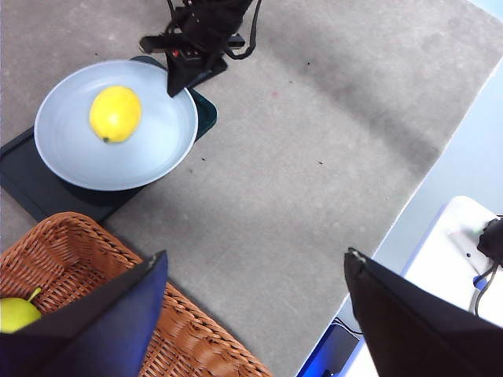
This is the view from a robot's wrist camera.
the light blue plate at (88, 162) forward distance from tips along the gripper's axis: 32.6 centimeters
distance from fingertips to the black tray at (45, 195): 40.1 centimeters
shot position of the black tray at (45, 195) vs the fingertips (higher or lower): higher
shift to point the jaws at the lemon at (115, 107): 17.3 centimeters to the left; 1.1 centimeters up
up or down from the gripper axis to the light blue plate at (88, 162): down
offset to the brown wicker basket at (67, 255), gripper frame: 20.9 centimeters to the left; 13.5 centimeters down; 22.8 centimeters forward
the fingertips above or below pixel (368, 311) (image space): above
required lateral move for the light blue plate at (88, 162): left
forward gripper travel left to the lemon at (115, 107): 33.0 centimeters
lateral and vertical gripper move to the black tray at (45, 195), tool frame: 25.8 centimeters to the left; 9.0 centimeters down
